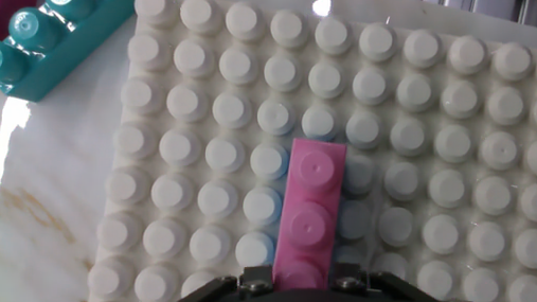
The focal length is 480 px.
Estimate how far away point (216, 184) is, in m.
0.331
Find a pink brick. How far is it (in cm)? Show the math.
Location: (318, 156)
Edges: (281, 212), (336, 221)
Size in the image = sqrt((336 - 281)^2 + (221 - 212)^2) = 56 px
Physical size: about 3.1 cm
Distance = focal length * physical size / size in the image = 480 * 3.1 / 56 = 26.6 cm
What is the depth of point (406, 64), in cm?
34.3
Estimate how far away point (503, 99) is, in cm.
33.6
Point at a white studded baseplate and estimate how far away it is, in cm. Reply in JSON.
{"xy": [491, 128], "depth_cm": 33.9}
